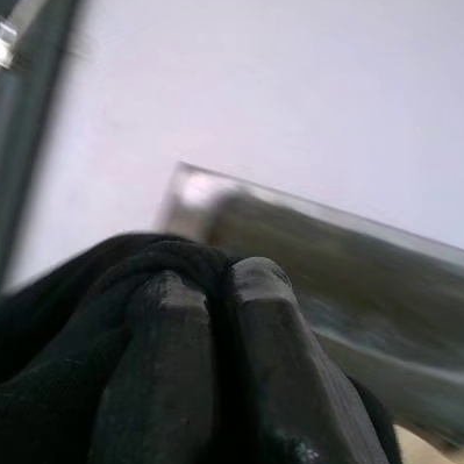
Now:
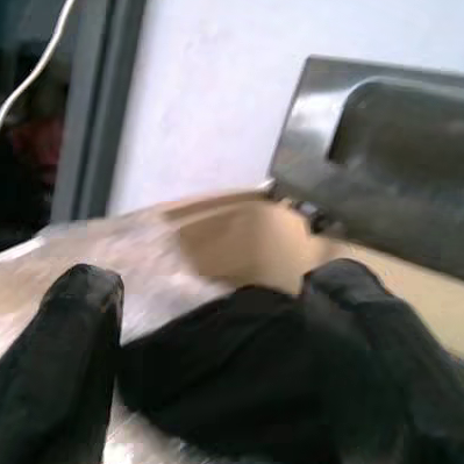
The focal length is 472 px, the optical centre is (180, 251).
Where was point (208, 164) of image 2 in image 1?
hidden
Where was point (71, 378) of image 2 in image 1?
on the gripper
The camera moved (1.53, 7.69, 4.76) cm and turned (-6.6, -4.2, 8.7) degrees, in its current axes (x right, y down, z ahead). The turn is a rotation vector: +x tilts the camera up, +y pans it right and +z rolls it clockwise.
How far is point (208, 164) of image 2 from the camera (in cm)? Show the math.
In image 1: hidden, so can't triangulate
Depth by eye: about 69.8 cm
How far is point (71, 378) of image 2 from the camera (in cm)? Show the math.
In image 1: it moves with the camera, so can't triangulate
Depth by eye: about 6.3 cm
